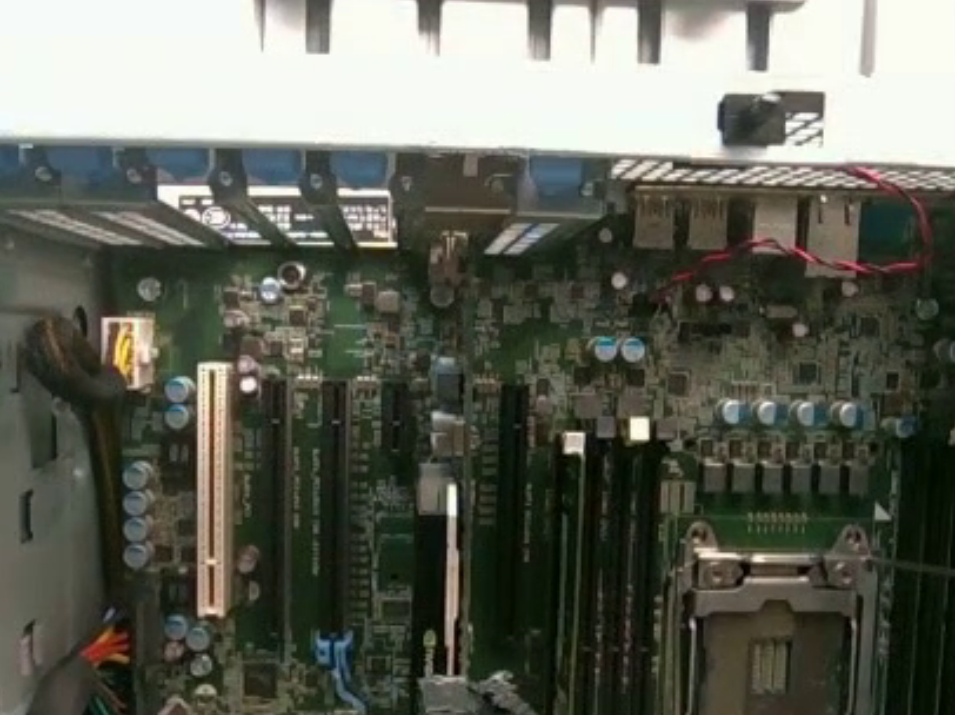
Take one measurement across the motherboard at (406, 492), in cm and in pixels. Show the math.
Actual size ≈ 27.2 cm
Endpoints: (123, 480), (896, 515)
Size in the image = √((896 − 123)² + (515 − 480)²) = 774 px
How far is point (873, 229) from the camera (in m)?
0.311
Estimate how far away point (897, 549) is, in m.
0.329
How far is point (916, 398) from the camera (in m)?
0.326
